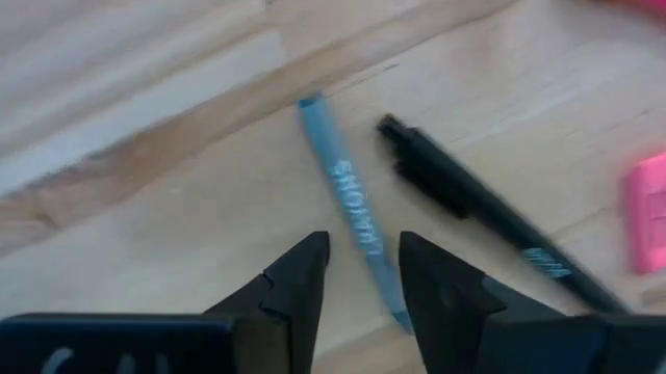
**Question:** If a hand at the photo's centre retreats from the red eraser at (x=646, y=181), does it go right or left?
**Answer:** left

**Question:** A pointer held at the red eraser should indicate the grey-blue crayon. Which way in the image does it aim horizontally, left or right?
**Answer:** left

